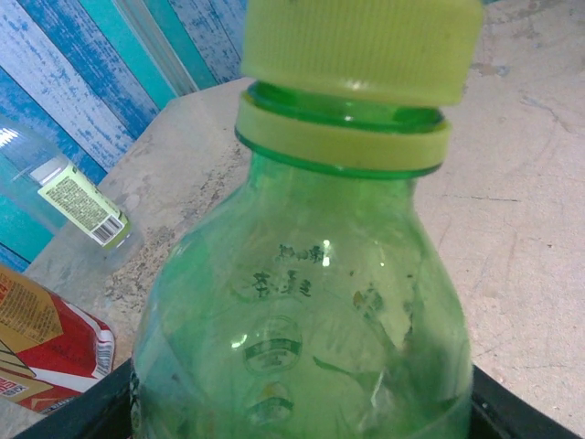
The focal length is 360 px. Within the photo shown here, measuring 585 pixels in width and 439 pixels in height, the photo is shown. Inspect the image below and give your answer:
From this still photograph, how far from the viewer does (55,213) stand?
1.086ft

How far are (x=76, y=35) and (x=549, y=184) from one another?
702 millimetres

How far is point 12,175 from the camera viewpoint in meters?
0.304

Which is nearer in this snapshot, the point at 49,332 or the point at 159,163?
the point at 49,332

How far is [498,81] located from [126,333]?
428mm

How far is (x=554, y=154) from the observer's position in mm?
266

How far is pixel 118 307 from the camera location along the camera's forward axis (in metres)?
0.346

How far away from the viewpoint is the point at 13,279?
24.3 cm

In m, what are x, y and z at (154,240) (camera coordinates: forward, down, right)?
(0.405, 0.023, -0.159)

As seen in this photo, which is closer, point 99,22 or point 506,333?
point 506,333

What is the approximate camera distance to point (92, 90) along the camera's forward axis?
23.95 inches

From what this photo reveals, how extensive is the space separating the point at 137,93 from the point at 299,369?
0.746 meters

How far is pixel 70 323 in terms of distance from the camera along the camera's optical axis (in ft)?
0.895

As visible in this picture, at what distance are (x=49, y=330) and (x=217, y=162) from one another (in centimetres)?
27.9

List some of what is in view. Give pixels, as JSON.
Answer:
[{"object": "green bottle", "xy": [303, 310]}, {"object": "clear bottle", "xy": [73, 197]}]

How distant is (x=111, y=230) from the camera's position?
36.6cm

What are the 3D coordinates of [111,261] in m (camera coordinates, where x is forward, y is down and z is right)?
(0.410, 0.048, -0.212)
